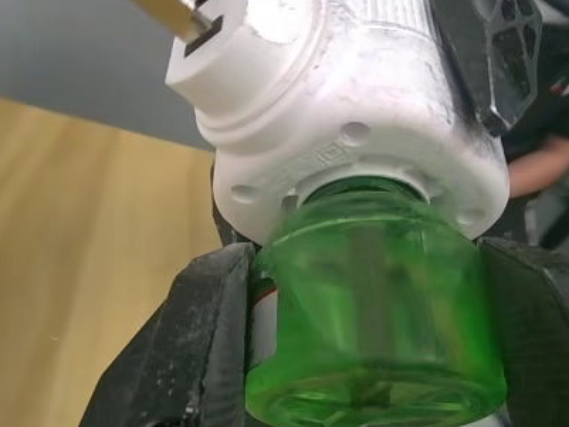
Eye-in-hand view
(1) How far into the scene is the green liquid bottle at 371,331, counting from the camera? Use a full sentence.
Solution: The depth at the green liquid bottle at 371,331 is 7.5 cm.
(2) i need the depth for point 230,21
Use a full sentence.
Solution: The image puts point 230,21 at a depth of 9.0 cm.
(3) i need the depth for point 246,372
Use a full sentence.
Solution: The estimated depth of point 246,372 from the camera is 8.2 cm.
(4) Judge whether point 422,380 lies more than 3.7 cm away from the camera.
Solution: yes
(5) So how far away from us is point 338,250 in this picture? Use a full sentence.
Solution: Relative to the camera, point 338,250 sits at a depth of 8.3 cm.
